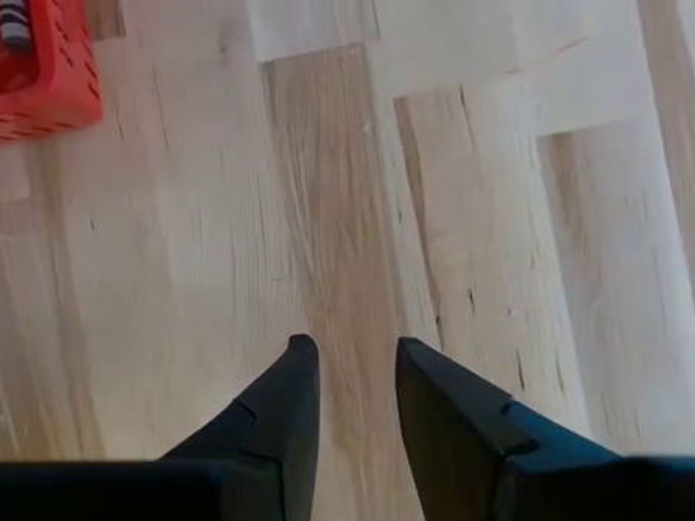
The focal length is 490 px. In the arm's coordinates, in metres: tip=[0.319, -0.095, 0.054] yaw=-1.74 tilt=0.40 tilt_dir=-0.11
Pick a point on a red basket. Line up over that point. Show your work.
Red basket: at (23, 96)
Going straight down, the gripper lands at: (353, 334)
Gap right in the picture ≈ -0.080 m
Gap up in the picture ≈ 0.060 m
Picture right, in the arm's axes = (cos(yaw), sin(yaw)) = (cos(-1.74), sin(-1.74)) = (-0.168, -0.986)
Picture up, in the arm's axes = (-sin(yaw), cos(yaw)) = (0.986, -0.168)
Move = gap right · picture right + gap up · picture up = -0.080 · (-0.168, -0.986) + 0.060 · (0.986, -0.168) = (0.073, 0.069) m
Target = tip + move = (0.319, -0.095) + (0.073, 0.069) = (0.392, -0.026) m
Length of the move = √(0.073² + 0.069²) = 0.100 m
Already lined up (within 0.02 m)? 0.100 ≥ 0.02, so no
